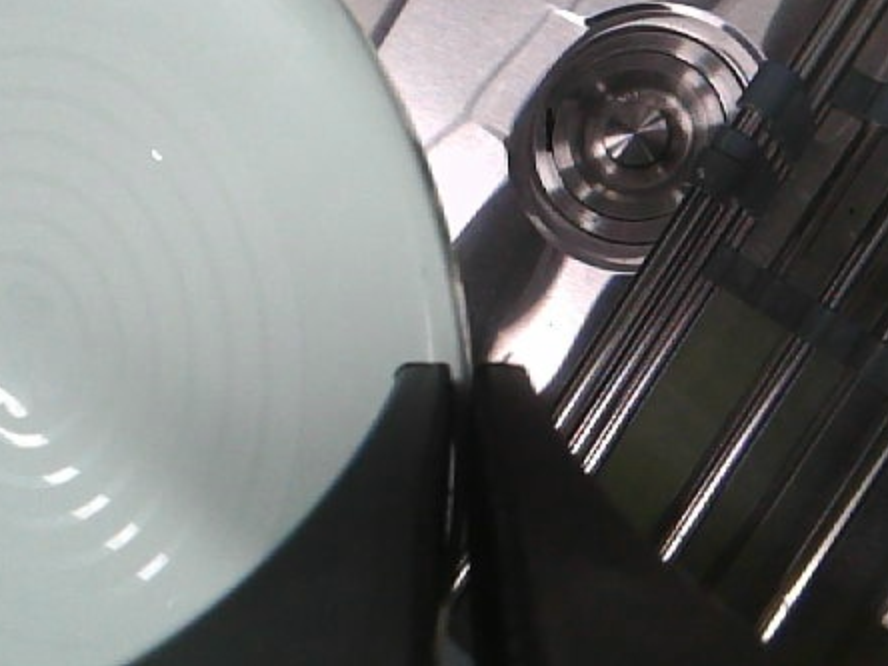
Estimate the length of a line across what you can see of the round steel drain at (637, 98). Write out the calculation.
Real size ≈ 13.3 cm
Edges: (549, 239), (693, 9)
Size in the image = sqrt((693 - 549)^2 + (239 - 9)^2) = 271 px
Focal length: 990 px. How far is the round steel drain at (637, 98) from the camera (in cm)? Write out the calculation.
Depth = focal length * real size / size in the image = 990 * 13.3 / 271 = 48.6 cm
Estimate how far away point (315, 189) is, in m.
0.138
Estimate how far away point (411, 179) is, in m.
0.122
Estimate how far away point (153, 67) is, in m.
0.150
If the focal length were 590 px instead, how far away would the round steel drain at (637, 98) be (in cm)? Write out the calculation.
Depth = focal length * real size / size in the image = 590 * 13.3 / 271 = 29.0 cm
